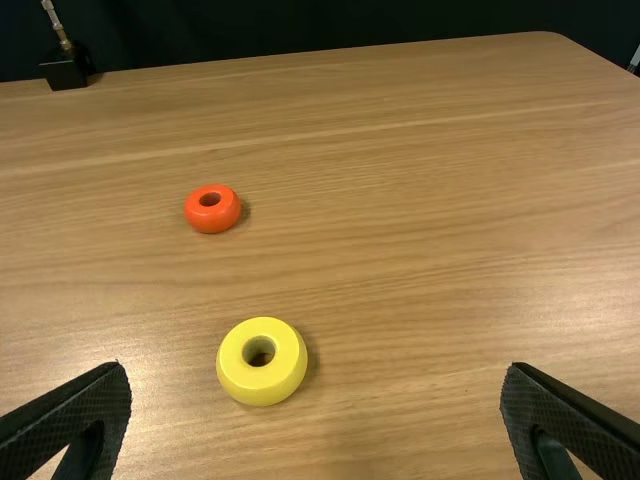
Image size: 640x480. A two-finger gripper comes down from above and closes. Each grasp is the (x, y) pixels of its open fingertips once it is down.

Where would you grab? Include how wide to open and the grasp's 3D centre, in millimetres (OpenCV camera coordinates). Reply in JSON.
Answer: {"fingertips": [[201, 390], [324, 349]], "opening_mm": 71, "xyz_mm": [-27, 71, 215]}

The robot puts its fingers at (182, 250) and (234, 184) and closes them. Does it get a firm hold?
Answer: Yes

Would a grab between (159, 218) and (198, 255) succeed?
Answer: No

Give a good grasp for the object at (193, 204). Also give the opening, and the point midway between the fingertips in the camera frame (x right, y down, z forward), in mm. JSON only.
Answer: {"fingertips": [[174, 226], [254, 204]], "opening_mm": 65, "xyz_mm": [-78, -21, 310]}

